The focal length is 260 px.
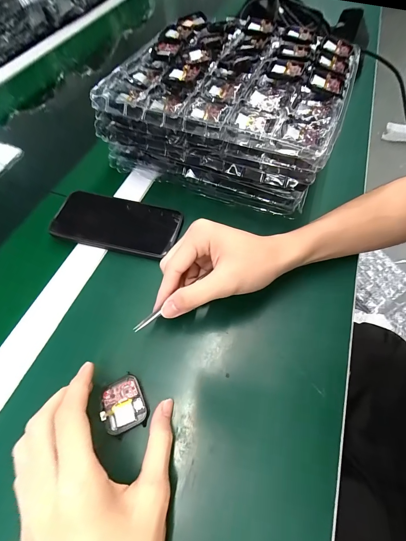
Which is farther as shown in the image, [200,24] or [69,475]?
[200,24]

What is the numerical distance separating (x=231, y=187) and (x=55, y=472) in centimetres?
32.0

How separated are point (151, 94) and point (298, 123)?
0.587 ft

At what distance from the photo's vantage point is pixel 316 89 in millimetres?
308

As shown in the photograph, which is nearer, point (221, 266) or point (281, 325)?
point (221, 266)

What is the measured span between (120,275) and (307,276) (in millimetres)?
229

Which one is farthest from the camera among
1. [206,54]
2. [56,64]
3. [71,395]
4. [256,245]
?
[56,64]

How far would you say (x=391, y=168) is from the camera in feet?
4.589

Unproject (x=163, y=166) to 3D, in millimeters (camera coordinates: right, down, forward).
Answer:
(-56, -148, 370)

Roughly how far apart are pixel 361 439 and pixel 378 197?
1.134 feet

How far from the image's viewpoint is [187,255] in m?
0.244

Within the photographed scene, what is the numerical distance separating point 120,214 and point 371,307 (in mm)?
1034

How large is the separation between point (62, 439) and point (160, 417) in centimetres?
7.5

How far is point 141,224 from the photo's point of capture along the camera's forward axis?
0.349 meters

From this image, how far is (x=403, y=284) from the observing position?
1064mm

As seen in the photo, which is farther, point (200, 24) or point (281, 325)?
point (200, 24)

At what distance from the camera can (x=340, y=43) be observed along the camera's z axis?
358 millimetres

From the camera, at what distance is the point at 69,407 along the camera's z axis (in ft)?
0.627

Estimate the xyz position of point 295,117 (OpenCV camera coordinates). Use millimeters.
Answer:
(103, -171, 289)

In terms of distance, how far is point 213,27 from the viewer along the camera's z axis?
1.274 ft

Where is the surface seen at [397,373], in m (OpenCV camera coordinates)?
(0.303, 0.160, 0.407)

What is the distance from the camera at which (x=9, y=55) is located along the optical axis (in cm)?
61.4

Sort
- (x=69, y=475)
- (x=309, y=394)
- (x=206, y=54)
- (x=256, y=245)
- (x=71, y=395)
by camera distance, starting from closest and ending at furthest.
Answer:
(x=69, y=475) → (x=71, y=395) → (x=256, y=245) → (x=309, y=394) → (x=206, y=54)
